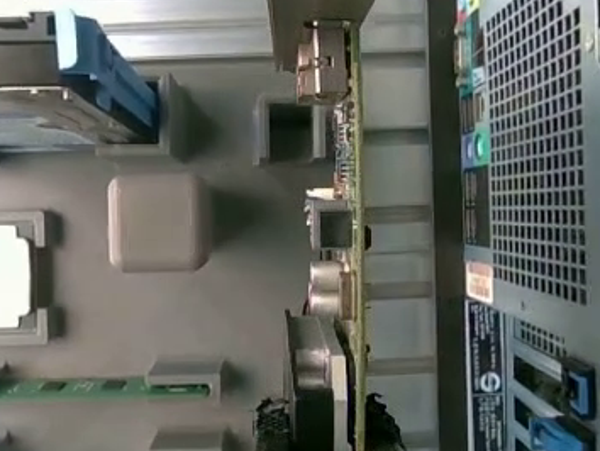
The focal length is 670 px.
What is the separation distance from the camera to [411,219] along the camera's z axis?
34.9 cm

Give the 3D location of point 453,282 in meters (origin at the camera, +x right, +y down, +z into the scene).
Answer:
(0.077, 0.028, 0.334)

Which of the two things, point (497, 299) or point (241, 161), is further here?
point (241, 161)

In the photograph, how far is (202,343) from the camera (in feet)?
1.119

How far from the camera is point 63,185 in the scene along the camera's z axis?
0.333 metres

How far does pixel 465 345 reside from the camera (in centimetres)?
33.6

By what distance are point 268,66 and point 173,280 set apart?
11.9cm

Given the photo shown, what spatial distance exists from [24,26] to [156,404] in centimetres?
21.1

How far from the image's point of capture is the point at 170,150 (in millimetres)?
303

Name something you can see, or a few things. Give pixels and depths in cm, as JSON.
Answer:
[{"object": "gpu", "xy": [319, 411], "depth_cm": 13.3}]

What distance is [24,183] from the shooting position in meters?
0.332

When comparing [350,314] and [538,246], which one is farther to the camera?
[538,246]

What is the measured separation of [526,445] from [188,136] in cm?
22.3

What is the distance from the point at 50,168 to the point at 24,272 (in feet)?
0.174

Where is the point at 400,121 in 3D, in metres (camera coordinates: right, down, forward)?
(0.052, -0.054, 0.347)

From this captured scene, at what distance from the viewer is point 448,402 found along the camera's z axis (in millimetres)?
337

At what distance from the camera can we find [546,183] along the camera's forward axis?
0.235 meters

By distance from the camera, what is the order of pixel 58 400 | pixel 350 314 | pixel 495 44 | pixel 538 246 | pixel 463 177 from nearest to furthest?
1. pixel 350 314
2. pixel 538 246
3. pixel 495 44
4. pixel 58 400
5. pixel 463 177
